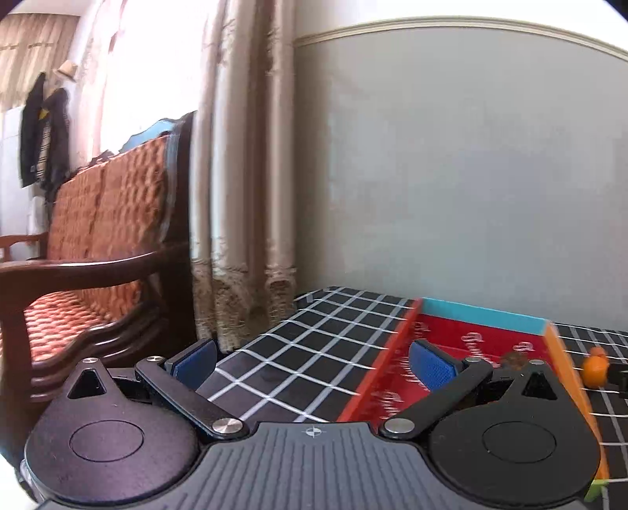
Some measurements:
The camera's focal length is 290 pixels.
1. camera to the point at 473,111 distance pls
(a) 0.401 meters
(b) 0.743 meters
a
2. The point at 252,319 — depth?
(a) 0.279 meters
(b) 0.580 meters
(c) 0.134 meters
b
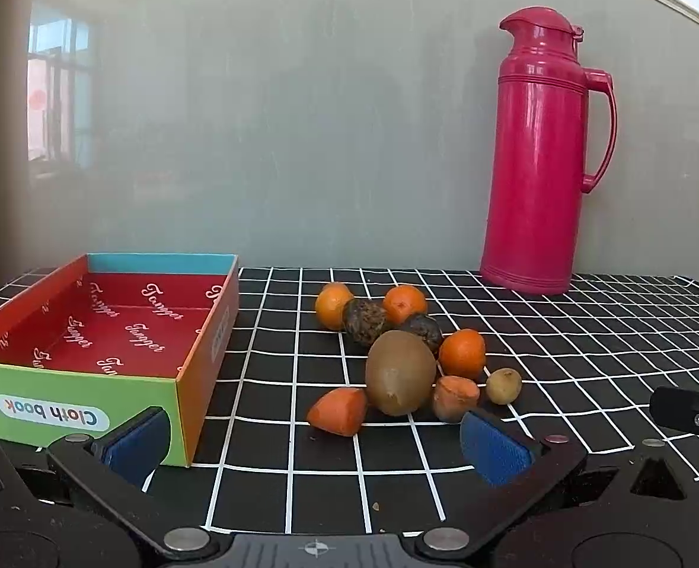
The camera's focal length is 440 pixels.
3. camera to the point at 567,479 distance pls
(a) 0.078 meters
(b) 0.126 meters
a
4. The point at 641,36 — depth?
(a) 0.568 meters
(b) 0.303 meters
a
